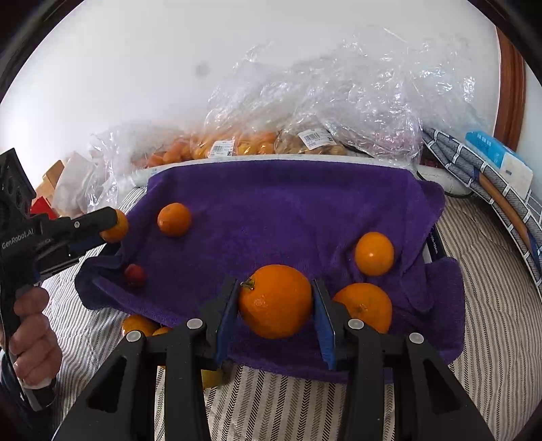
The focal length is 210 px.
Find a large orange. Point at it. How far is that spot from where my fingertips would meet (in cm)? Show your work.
Where the fingertips would meet: pixel (276, 288), depth ≈ 12.9 cm
Large orange: pixel (274, 301), depth ≈ 9.5 cm
Ahead = object depth - fingertip depth = 9.5 - 12.9 = -3.4 cm
Right of the fingertips ≈ -0.1 cm
Down from the fingertips ≈ -0.3 cm
Total distance = √(ahead² + right² + down²) = √((-3.4)² + (-0.1)² + (-0.3)²) = 3.4 cm
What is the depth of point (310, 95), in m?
0.286
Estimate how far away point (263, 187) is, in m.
0.255
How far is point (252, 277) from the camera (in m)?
0.108
